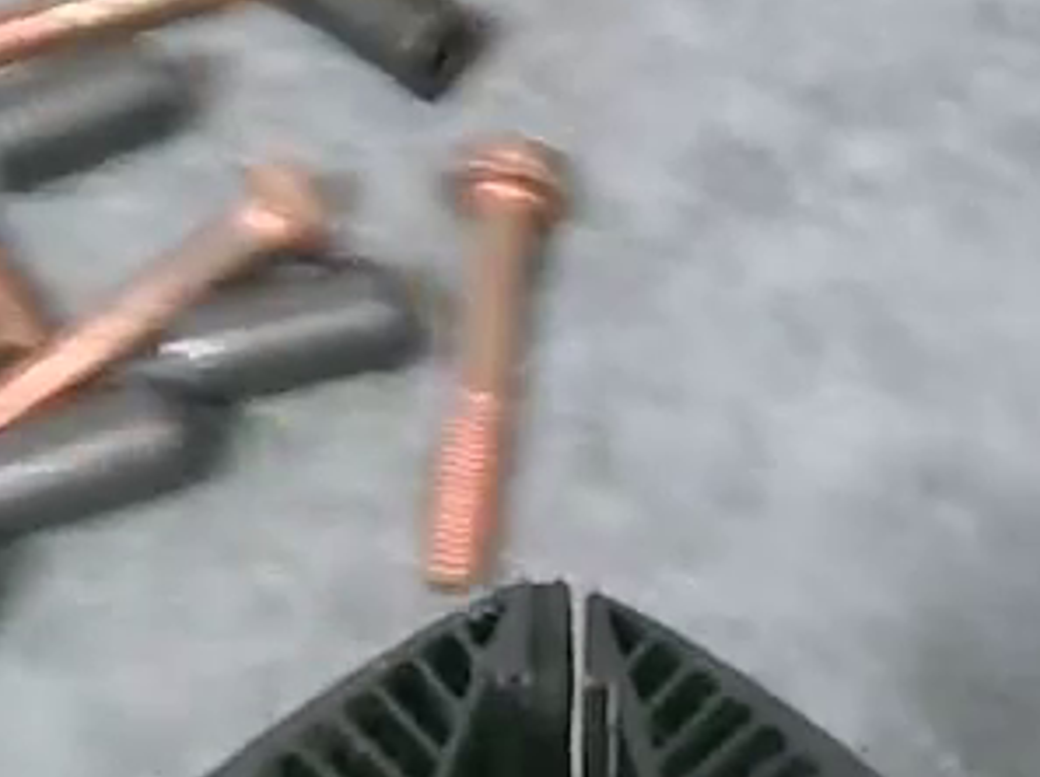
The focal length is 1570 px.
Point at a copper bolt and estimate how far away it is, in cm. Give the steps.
Location: (509, 183)
Edges: (485, 568), (514, 138)
Size in the image = sqrt((514 - 485)^2 + (568 - 138)^2) = 431 px
Actual size: about 7.0 cm
Depth = focal length * actual size / size in the image = 1570 * 7.0 / 431 = 25.5 cm
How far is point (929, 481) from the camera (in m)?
0.241
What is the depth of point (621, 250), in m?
0.264
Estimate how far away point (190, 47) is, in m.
0.290
